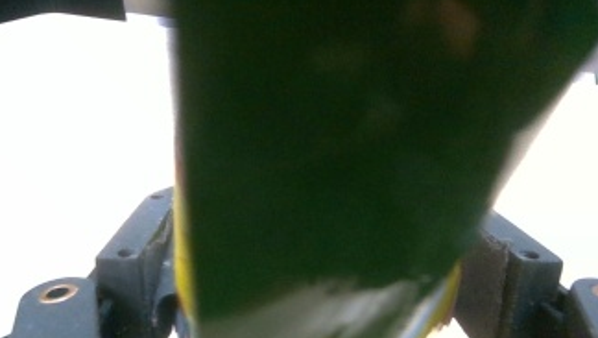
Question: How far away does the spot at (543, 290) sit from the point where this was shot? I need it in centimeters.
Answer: ~7.4 centimeters.

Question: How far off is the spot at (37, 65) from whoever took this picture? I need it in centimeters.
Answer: ~41.0 centimeters.

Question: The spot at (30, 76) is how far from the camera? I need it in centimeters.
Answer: ~38.4 centimeters.

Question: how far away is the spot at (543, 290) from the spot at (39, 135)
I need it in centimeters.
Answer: ~32.0 centimeters.

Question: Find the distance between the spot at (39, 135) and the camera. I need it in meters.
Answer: ~0.284 meters.

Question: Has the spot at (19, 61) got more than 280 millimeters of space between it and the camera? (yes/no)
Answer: Yes.

